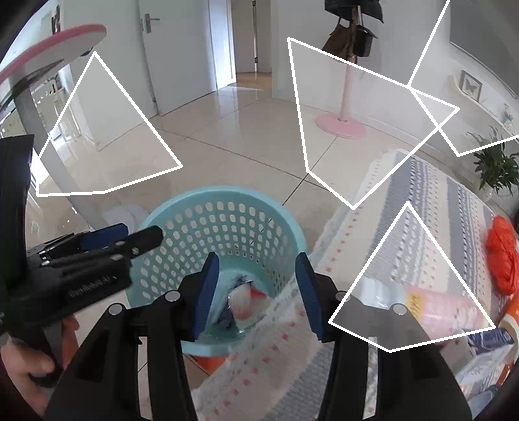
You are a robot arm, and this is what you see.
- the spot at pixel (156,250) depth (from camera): 0.320 metres
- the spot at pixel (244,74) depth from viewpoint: 2.581 metres
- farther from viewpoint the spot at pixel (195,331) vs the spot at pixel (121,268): the spot at pixel (121,268)
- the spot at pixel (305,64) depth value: 1.251 metres
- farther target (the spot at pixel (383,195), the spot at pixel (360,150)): the spot at pixel (360,150)
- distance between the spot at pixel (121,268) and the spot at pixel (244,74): 3.281 metres
